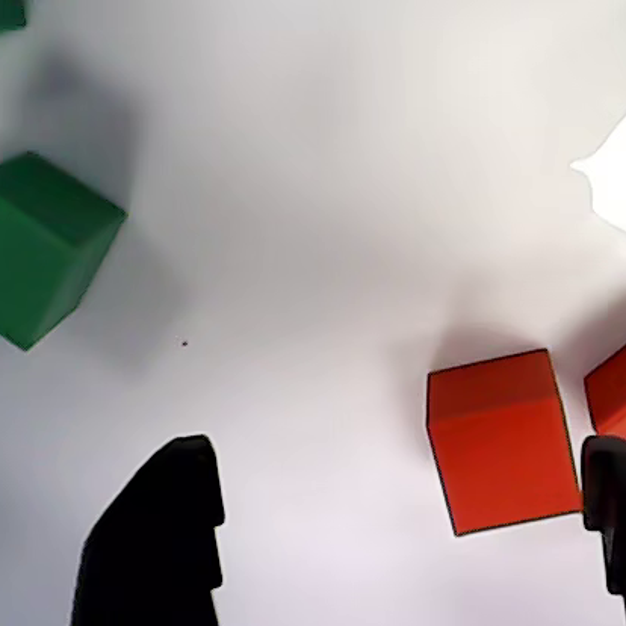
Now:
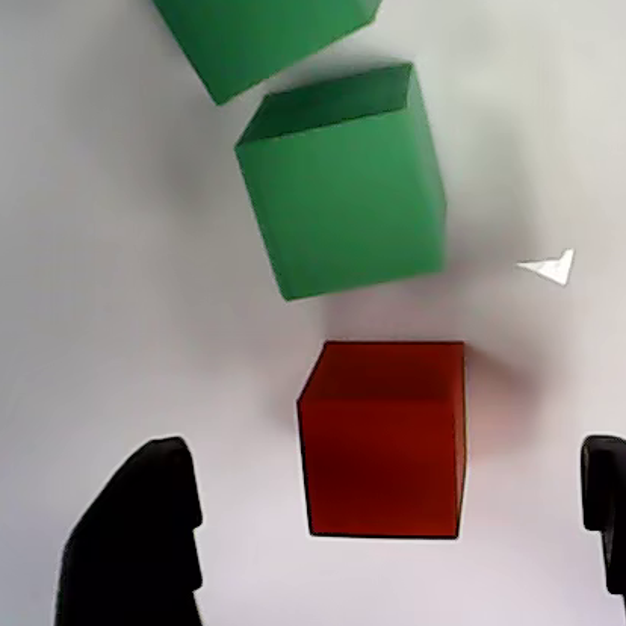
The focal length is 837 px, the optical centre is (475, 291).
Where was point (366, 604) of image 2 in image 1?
[521, 618]
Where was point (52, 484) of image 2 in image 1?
[272, 418]
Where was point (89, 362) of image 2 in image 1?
[406, 313]
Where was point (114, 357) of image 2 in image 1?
[435, 318]
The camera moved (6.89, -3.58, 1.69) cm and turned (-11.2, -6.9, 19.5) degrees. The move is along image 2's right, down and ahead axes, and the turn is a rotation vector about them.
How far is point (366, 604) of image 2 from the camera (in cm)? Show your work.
In image 1: (521, 618)
Lens distortion: too large to triangulate
Estimated depth: about 15.5 cm
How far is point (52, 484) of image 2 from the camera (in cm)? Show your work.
In image 1: (272, 418)
Lens distortion: too large to triangulate
Estimated depth: about 14.0 cm
